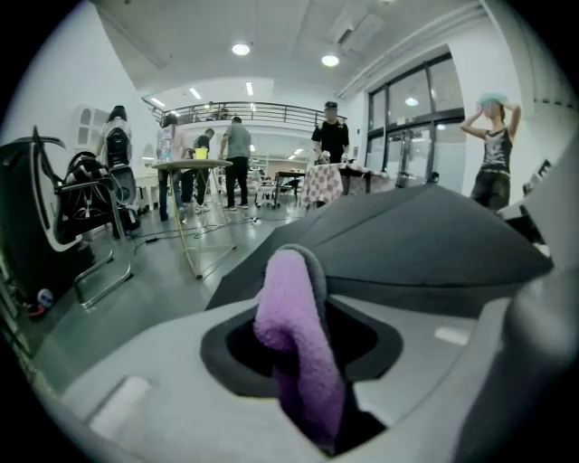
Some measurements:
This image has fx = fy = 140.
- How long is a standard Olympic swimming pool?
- A standard Olympic swimming pool is 50 metres long.
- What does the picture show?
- A wide-angle view of a large white room with several people, tables and chairs, seen past a dark grey covering and a fuzzy purple item up close.
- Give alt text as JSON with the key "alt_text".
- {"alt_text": "Fisheye view of a bright indoor space with people standing near tables, and a fuzzy purple object in the foreground"}
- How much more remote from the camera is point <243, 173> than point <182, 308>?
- Just about 1.71 m.
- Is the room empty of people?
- No, several people are there.
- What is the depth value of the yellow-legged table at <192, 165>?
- Somewhere near 0.59 m.
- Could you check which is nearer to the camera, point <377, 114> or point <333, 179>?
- Point <333, 179> is closer.
